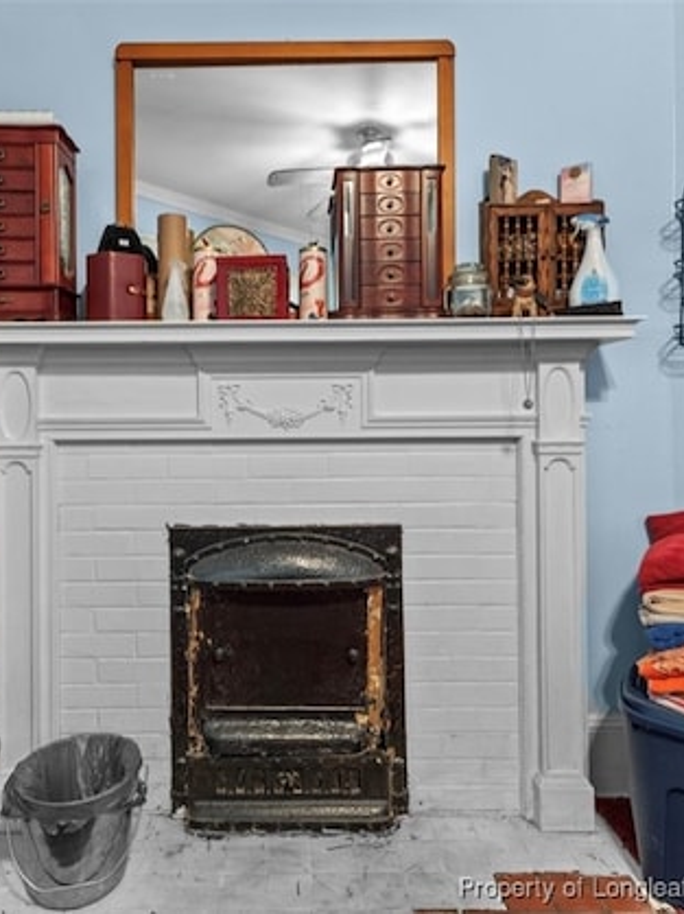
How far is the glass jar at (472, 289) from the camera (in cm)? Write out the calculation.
Endpoints: (469, 261), (469, 316)
Real size ≈ 14.7 cm
Apparent size = 316 - 261 = 55 px
Focal length ≈ 700 px
Distance from the camera = focal length * real size / apparent size = 700 * 14.7 / 55 = 187.1 cm
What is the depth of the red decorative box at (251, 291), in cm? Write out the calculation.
Endpoints: (215, 286), (289, 286)
Real size ≈ 20.6 cm
Apparent size = 289 - 215 = 74 px
Distance from the camera = focal length * real size / apparent size = 700 * 20.6 / 74 = 194.9 cm
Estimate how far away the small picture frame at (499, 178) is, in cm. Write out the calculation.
Endpoints: (501, 153), (501, 203)
Real size ≈ 14.3 cm
Apparent size = 203 - 153 = 50 px
Distance from the camera = focal length * real size / apparent size = 700 * 14.3 / 50 = 200.2 cm
